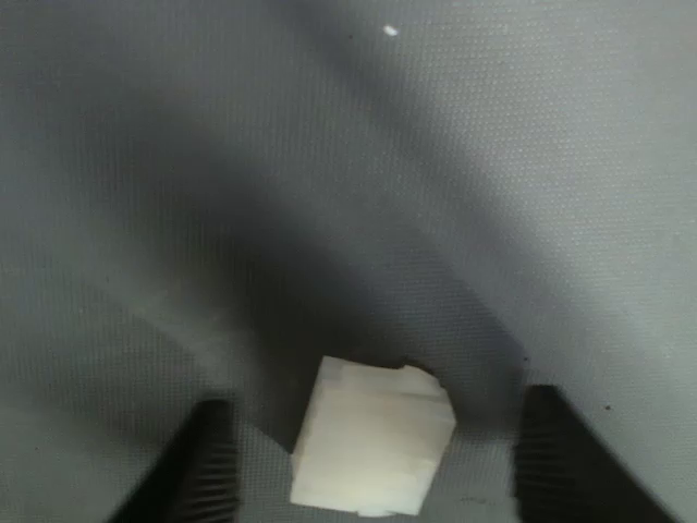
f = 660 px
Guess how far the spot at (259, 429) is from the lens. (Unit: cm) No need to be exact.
12 centimeters
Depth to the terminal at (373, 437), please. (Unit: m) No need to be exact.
0.11 meters
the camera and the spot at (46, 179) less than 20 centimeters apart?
yes
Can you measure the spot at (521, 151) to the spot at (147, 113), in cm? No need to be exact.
6 centimeters
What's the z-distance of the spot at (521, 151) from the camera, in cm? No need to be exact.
10 centimeters
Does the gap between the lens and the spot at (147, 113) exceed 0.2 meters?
no
